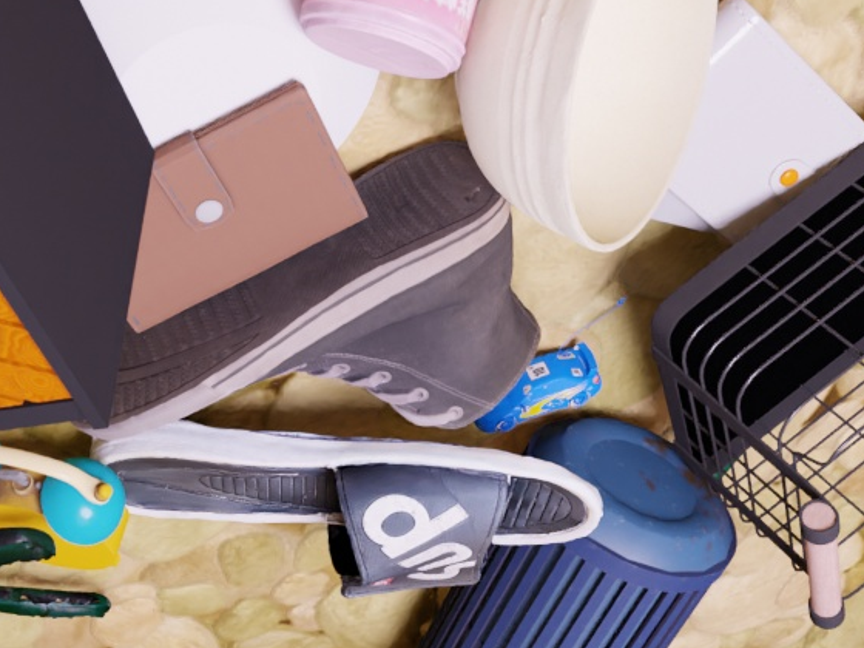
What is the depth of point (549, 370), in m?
0.75
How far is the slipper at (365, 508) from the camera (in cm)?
72.6
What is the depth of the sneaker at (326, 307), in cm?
69.2
